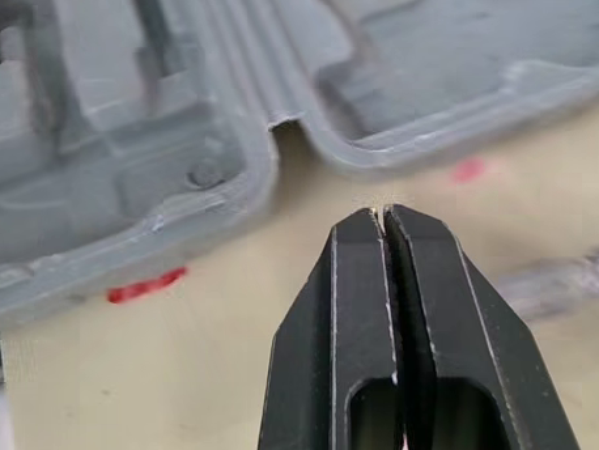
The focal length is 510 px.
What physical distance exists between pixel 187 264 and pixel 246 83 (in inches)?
2.03

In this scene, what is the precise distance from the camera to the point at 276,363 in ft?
0.21

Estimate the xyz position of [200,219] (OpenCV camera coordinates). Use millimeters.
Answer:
(-23, -2, 121)

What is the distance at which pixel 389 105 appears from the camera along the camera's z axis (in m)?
0.14

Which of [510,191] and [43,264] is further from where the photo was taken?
[510,191]

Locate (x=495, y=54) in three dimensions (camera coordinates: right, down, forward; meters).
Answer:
(0.060, -0.052, 0.151)

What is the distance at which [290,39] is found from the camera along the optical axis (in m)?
0.14

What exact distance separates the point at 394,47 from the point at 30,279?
113 mm

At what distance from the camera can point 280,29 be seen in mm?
143

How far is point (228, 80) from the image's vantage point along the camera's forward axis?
5.34 inches

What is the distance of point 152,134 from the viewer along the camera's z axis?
14.5 cm

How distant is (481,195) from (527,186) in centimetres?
1.4

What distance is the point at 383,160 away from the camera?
0.12 m

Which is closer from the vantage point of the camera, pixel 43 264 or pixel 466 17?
pixel 43 264

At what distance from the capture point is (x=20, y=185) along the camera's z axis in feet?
0.47

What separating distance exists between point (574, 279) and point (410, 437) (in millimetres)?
92

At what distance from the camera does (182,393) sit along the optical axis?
0.13 m

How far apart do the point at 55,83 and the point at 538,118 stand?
0.444ft

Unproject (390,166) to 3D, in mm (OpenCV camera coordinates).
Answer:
(22, -14, 125)

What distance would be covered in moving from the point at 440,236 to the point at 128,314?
0.09 meters
